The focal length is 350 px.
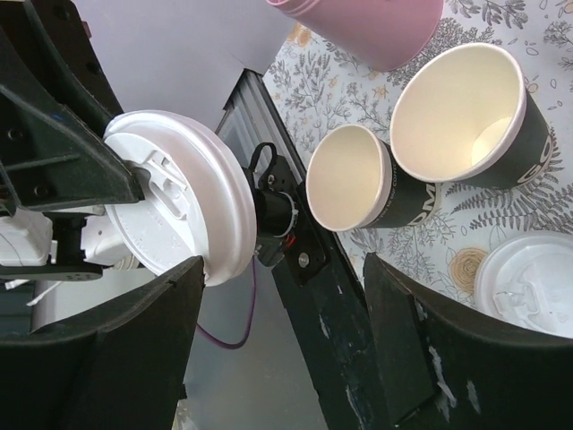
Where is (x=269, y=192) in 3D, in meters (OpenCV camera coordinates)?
(-0.024, -0.036, 0.472)

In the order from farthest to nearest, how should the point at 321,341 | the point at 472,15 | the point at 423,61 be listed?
the point at 321,341, the point at 423,61, the point at 472,15

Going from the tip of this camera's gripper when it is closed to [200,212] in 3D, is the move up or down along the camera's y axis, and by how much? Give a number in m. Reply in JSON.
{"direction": "up", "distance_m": 0.021}

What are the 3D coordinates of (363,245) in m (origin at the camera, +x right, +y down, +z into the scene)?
(0.089, 0.030, 0.404)

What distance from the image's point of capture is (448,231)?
328 mm

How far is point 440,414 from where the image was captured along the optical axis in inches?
3.01

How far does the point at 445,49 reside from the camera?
1.155ft

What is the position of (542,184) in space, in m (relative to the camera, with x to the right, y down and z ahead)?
(0.201, -0.027, 0.274)

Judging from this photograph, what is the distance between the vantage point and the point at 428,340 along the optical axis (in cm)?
8.2

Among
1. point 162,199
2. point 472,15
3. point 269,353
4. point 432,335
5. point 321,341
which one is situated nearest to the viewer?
point 432,335

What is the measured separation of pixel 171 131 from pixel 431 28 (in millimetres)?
334

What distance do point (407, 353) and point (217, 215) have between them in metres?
0.084

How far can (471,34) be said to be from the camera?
1.091ft

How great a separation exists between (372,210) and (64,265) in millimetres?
434

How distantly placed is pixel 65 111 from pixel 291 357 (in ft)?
1.364

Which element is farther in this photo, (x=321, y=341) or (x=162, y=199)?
(x=321, y=341)

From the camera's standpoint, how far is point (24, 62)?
0.166 meters

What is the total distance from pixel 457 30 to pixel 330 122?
0.178 metres

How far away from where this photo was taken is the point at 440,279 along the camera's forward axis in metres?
0.329

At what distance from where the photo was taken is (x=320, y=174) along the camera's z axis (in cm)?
32.5

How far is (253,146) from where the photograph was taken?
621mm

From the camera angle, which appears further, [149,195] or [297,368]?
[297,368]

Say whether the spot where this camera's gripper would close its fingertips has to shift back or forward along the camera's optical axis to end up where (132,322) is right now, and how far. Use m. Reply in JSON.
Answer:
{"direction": "back", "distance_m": 0.068}

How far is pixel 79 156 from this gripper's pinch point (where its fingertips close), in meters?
0.105

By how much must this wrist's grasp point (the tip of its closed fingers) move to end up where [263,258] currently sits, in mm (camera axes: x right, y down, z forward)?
(-35, 43, 405)

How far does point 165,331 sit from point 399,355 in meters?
0.069

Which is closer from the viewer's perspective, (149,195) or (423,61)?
(149,195)
